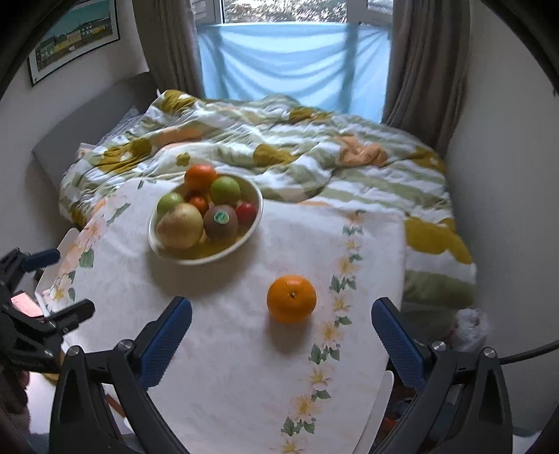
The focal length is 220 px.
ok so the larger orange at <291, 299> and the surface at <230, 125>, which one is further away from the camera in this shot surface at <230, 125>
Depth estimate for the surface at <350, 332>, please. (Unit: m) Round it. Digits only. 0.24
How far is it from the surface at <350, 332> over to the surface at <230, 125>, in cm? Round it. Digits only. 96
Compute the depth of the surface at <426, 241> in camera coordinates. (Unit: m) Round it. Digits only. 0.43
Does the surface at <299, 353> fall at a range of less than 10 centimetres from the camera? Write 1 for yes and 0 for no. 0
